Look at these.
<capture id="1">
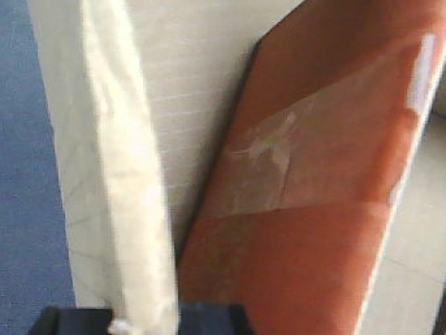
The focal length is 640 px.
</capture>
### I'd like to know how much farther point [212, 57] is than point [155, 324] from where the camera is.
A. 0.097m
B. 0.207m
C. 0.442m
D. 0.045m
B

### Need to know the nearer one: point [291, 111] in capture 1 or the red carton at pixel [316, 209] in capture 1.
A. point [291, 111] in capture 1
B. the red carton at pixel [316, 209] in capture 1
B

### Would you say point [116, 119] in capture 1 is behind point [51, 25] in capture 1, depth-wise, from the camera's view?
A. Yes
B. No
B

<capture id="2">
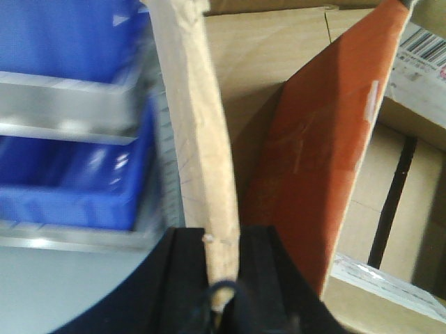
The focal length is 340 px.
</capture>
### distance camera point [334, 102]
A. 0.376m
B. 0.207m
B

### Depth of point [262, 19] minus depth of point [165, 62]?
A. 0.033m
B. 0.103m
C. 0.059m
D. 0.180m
D

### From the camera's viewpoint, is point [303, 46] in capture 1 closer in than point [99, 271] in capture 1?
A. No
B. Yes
A

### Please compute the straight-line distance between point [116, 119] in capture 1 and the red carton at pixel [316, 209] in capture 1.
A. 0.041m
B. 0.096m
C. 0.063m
B

